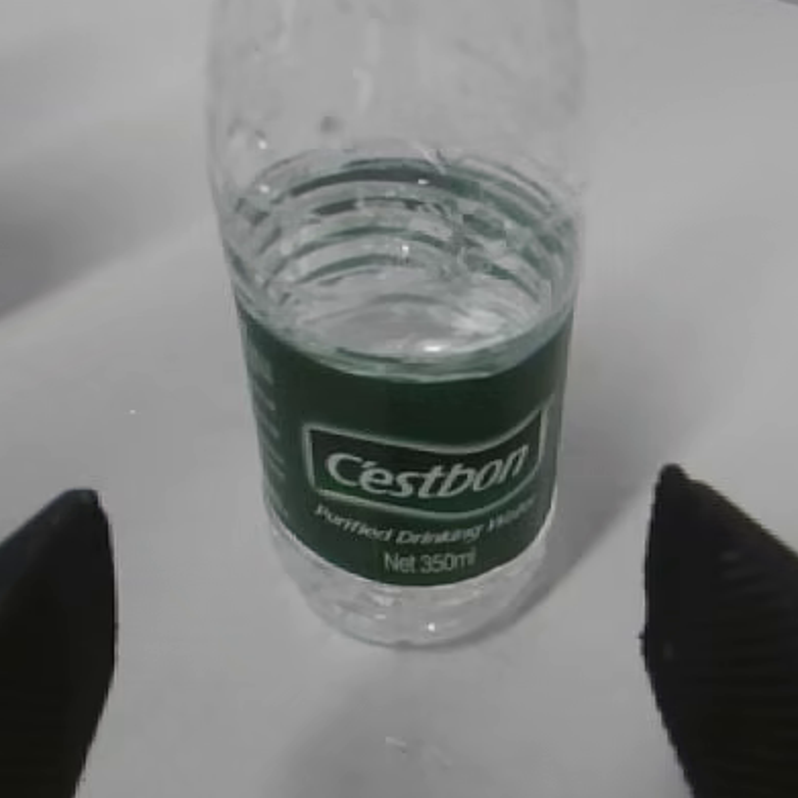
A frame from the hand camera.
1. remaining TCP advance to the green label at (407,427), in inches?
1.5
